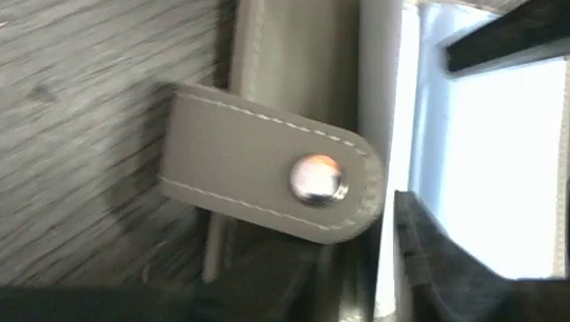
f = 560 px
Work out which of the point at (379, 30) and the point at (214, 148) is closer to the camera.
the point at (214, 148)
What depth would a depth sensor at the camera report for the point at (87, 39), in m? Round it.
0.11 meters
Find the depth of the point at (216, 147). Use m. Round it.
0.11 meters
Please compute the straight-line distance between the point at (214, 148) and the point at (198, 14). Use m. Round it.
0.03 meters
